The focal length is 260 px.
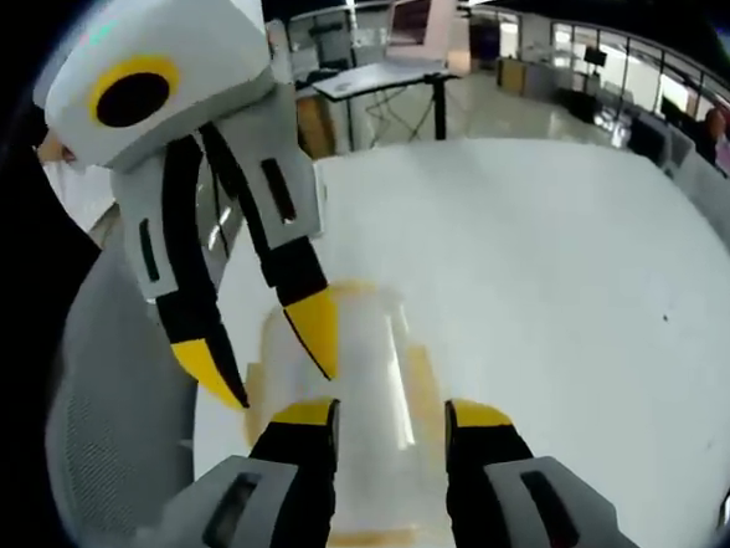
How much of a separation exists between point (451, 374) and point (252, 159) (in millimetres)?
209

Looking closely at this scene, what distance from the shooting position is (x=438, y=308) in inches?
9.78

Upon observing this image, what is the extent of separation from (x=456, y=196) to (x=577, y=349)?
0.265 m

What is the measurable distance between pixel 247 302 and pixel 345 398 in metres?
0.174

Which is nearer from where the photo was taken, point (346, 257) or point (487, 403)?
point (487, 403)

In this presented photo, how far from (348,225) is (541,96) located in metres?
4.884

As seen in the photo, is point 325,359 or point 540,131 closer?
point 325,359

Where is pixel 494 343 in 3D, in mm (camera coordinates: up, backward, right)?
(-63, -213, 117)

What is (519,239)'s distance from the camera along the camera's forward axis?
11.24 inches

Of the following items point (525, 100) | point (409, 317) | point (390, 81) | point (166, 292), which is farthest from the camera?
point (525, 100)

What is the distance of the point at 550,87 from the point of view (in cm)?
272.1

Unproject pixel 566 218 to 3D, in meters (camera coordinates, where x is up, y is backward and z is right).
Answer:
(0.086, -0.296, 0.291)

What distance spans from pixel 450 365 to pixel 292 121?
211mm

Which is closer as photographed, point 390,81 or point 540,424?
point 540,424

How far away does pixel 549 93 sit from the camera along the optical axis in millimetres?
2814

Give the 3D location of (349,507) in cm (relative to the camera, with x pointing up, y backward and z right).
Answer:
(-18.2, -14.6, -1.7)

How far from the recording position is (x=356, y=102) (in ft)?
2.467

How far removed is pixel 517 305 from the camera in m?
0.231

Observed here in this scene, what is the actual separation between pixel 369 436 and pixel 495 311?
0.165m

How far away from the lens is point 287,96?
79mm

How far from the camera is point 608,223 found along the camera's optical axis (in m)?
0.275

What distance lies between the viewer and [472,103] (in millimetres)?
2836

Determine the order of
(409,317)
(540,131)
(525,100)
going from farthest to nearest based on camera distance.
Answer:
(525,100), (540,131), (409,317)
